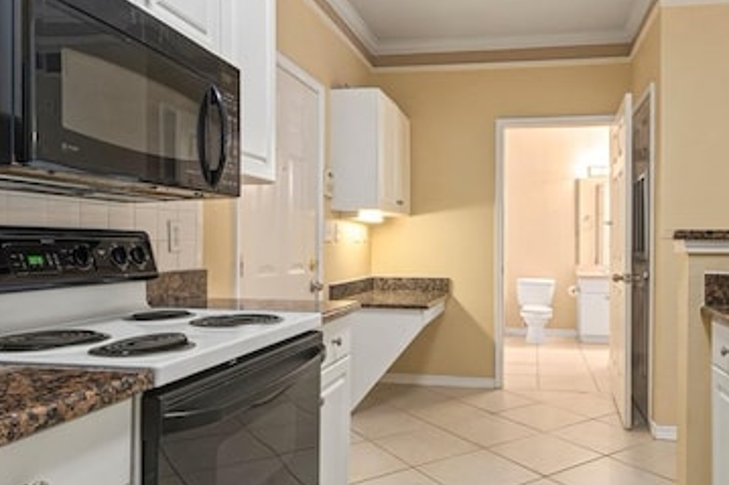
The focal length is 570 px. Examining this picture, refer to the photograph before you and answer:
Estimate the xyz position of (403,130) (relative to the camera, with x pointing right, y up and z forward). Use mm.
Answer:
(305, 813, 4113)

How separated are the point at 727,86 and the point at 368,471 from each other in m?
2.81

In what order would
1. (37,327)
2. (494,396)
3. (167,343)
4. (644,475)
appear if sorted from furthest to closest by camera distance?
(494,396), (644,475), (37,327), (167,343)

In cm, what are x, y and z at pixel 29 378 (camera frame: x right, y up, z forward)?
(-51, -21, 96)

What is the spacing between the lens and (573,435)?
3135 mm

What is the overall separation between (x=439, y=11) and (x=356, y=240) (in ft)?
5.49

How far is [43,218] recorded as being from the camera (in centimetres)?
156

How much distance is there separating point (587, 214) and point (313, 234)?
3.99 meters

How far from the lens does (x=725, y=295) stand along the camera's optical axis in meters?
1.76

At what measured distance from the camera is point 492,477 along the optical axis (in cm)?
261

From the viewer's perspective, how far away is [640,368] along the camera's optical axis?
3516 millimetres

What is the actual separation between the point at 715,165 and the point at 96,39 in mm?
2998

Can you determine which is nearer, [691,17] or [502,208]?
[691,17]

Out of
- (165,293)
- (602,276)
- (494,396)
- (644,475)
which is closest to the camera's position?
(165,293)

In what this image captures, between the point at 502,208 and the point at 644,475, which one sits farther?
the point at 502,208

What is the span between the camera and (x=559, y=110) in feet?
13.2

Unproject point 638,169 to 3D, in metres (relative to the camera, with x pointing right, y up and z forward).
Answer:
(1.81, 0.48, 3.50)

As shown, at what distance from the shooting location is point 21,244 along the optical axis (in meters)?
1.44

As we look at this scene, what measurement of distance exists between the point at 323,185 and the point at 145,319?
75.0 inches

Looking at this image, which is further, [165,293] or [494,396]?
[494,396]

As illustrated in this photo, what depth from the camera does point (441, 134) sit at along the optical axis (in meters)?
4.31

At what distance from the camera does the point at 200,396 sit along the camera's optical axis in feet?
3.63

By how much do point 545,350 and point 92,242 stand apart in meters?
4.86
